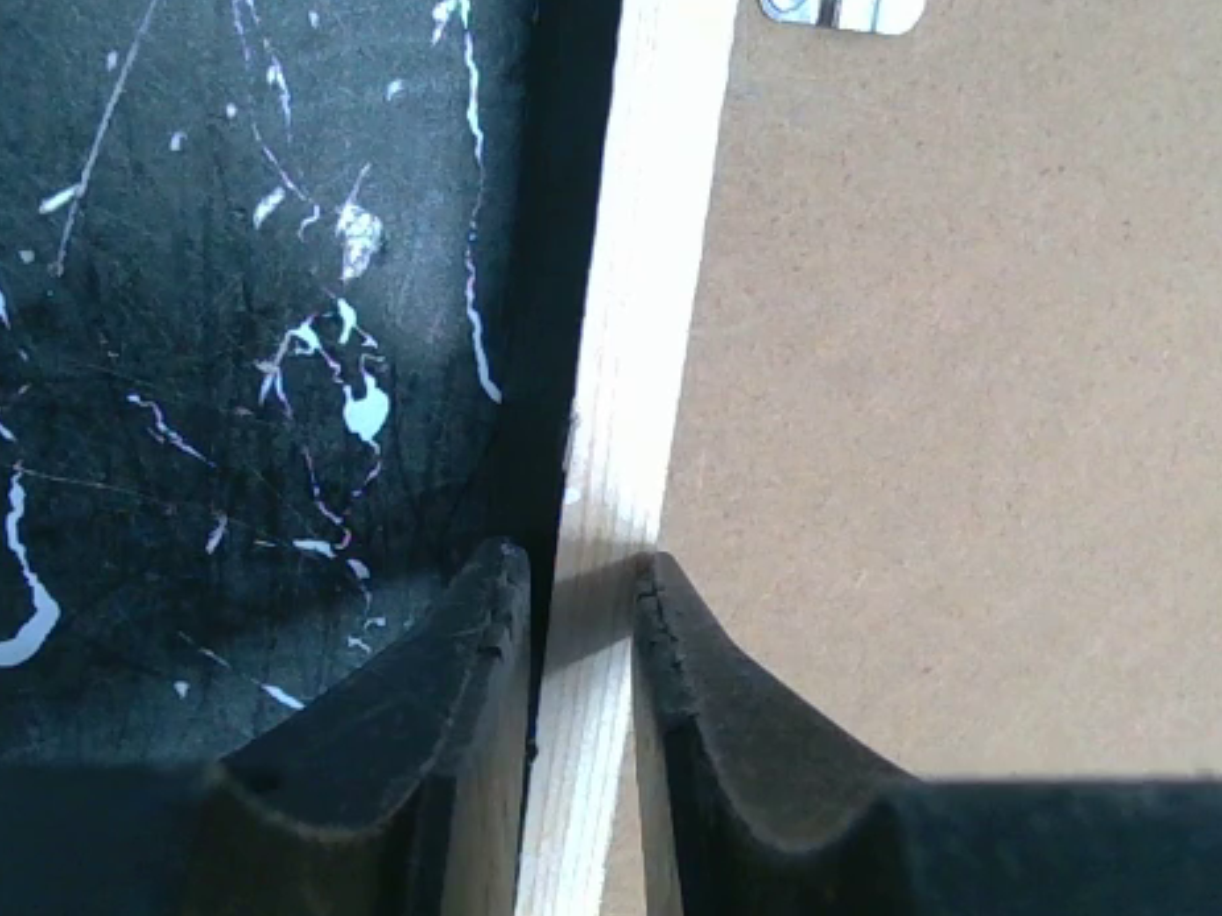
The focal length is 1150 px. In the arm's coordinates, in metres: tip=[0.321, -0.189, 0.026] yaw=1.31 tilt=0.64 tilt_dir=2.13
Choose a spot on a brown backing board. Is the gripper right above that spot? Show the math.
Brown backing board: pixel (1202, 262)
Spot straight below the gripper: (576, 566)
Gap right in the picture ≈ 0.121 m
Gap up in the picture ≈ 0.025 m
Picture right, in the arm's axes = (cos(yaw), sin(yaw)) = (cos(1.31), sin(1.31)) = (0.258, 0.966)
Picture up, in the arm's axes = (-sin(yaw), cos(yaw)) = (-0.966, 0.258)
Move = gap right × picture right + gap up × picture up = 0.121 × (0.258, 0.966) + 0.025 × (-0.966, 0.258) = (0.007, 0.123) m
Goal = tip + move = (0.321, -0.189) + (0.007, 0.123) = (0.328, -0.066) m
Length of the move = √(0.007² + 0.123²) = 0.123 m
Lined up (within 0.02 m)? 0.123 ≥ 0.02, so no
